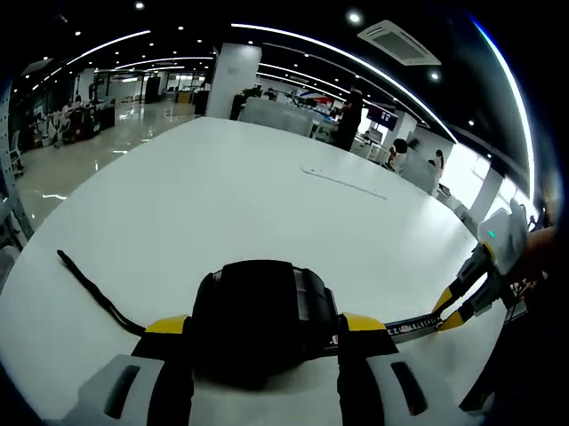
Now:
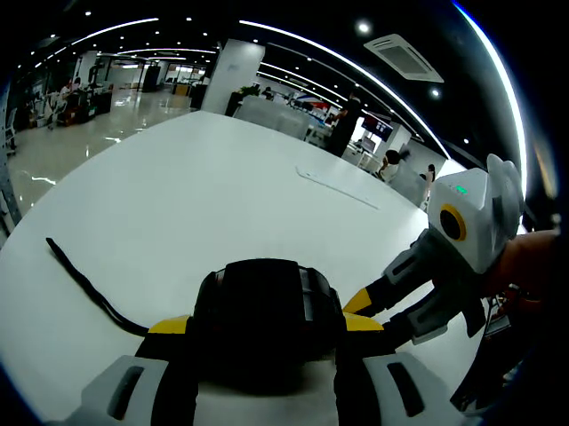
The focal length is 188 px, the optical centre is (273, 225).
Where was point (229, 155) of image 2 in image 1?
[234, 159]
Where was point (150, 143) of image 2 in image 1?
[156, 154]
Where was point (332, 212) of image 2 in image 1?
[339, 206]
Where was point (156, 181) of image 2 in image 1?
[164, 191]
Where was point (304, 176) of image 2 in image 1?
[310, 172]
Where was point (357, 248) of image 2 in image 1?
[366, 241]
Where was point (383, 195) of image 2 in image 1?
[392, 185]
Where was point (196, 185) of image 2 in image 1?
[203, 190]
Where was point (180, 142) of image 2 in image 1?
[186, 151]
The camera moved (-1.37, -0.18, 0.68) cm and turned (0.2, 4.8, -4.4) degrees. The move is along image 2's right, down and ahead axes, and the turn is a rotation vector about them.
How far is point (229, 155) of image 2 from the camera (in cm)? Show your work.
In image 1: (234, 159)
Lens distortion: small
With the camera's turn undone = (234, 159) rotated by (-0.2, -4.8, 4.4) degrees = (223, 155)
Disparity in x = 223 − 229 = -6 px, too small to triangulate
Depth ≈ 39.8 cm
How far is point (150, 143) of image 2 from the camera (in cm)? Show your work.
In image 1: (156, 154)
Lens distortion: too large to triangulate
Depth ≈ 32.5 cm
